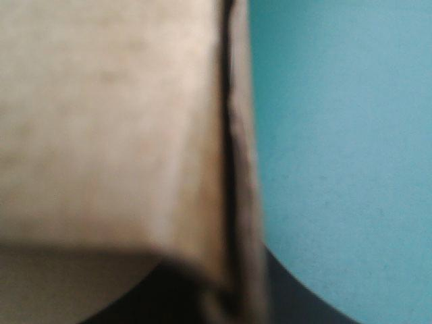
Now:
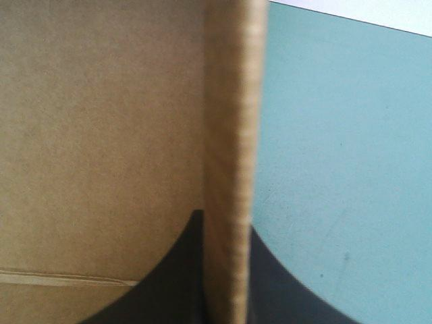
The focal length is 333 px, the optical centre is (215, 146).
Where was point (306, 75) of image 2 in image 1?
[414, 67]
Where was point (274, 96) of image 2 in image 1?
[352, 110]
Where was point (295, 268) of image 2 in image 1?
out of view
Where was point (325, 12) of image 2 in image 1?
out of view
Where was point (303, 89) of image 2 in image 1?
[413, 93]
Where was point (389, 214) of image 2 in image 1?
out of view
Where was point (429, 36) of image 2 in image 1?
out of view
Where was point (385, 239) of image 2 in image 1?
out of view
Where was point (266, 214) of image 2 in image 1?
out of view
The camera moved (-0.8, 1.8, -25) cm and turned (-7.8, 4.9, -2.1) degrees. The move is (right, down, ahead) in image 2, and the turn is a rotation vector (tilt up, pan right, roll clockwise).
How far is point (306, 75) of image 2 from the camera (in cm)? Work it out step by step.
In image 1: (414, 67)
Lens distortion: small
Without the rotation = (414, 67) rotated by (7.8, -4.9, 2.1) degrees = (388, 29)
Disparity in x = 388 - 306 = 82 px
Pixels from centre = 388 - 215 = 173 px
Depth = (focal length · move right - pixels from centre · move ahead) / disparity = (333 · (-0.8) - 173 · (-25)) / 82 = (-266.4 - (-4325)) / 82 = 4058.6 / 82 = 49.5 cm
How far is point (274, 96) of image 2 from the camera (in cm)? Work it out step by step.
In image 1: (352, 110)
Lens distortion: small
Without the rotation = (352, 110) rotated by (7.8, -4.9, 2.1) degrees = (324, 70)
Disparity in x = 324 - 274 = 50 px
Pixels from centre = 324 - 215 = 109 px
Depth = (focal length · move right - pixels from centre · move ahead) / disparity = (333 · (-0.8) - 109 · (-25)) / 50 = (-266.4 - (-2725)) / 50 = 2458.6 / 50 = 49.2 cm
